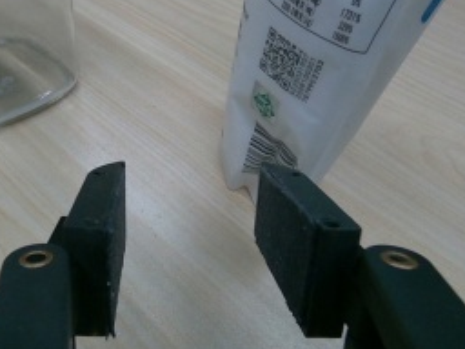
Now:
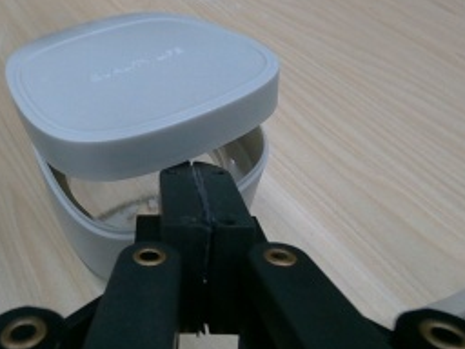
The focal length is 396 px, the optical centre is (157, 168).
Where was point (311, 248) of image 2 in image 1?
[161, 63]
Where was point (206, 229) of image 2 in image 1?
on the gripper
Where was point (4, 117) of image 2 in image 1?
out of view
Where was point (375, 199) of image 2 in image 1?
[219, 30]
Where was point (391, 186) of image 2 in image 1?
[233, 22]
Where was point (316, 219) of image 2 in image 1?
[167, 45]
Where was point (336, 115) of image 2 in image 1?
out of view
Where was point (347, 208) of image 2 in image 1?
[195, 37]
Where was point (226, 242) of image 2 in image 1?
on the gripper
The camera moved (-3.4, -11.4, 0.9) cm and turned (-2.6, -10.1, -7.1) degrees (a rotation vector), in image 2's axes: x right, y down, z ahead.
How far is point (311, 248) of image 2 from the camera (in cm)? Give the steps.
Match in image 1: (161, 63)
Lens distortion: small
With the camera's turn undone = (161, 63) rotated by (2.6, 10.1, 7.1) degrees = (247, 47)
Shift in y = 47 - 248 = -201 px
Pixels from centre = 47 - 168 = -121 px
Depth = (focal length · move down - pixels from centre · move ahead) / shift = (396 · (-11.4) - (-121) · 0.9) / (-201) = (-4514.4 - (-108.9)) / (-201) = -4405.5 / (-201) = 21.9 cm
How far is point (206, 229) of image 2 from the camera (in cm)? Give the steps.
Match in image 1: it moves with the camera, so can't triangulate
Depth by eye ≈ 7.8 cm
